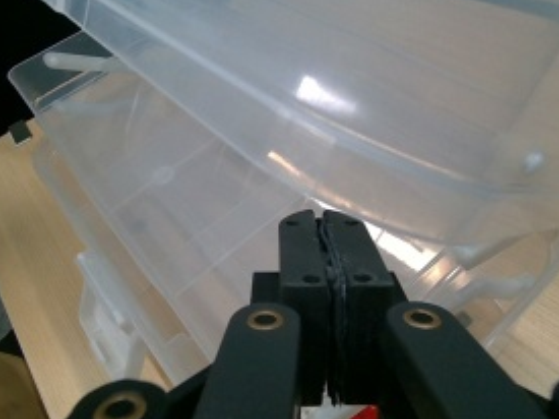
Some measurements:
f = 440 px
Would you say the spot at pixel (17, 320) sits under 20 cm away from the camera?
No
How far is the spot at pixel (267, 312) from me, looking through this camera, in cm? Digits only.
7.2
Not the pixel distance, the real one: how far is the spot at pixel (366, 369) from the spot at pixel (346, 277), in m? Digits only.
0.017
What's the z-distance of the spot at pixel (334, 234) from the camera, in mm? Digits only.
100
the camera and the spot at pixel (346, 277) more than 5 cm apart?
Yes
